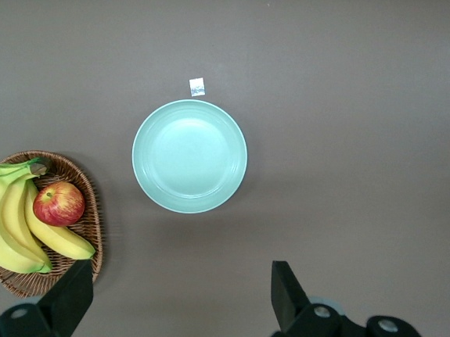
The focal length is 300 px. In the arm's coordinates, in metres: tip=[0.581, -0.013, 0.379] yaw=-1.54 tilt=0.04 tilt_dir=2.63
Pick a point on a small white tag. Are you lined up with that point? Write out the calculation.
Small white tag: pixel (197, 87)
Going straight down, the gripper lands at: (200, 162)
Error right in the image ≈ -0.003 m
Error up in the image ≈ 0.133 m
Image right, in the arm's axes = (cos(yaw), sin(yaw)) = (cos(-1.54), sin(-1.54)) = (0.031, -1.000)
Image up, in the arm's axes = (-sin(yaw), cos(yaw)) = (1.000, 0.031)
Move = error right · image right + error up · image up = -0.003 · (0.031, -1.000) + 0.133 · (1.000, 0.031) = (0.133, 0.007) m
Target = tip + move = (0.581, -0.013) + (0.133, 0.007) = (0.714, -0.006) m
Length of the move = √(0.133² + 0.007²) = 0.133 m
Lined up (within 0.02 m)? 0.133 ≥ 0.02, so no
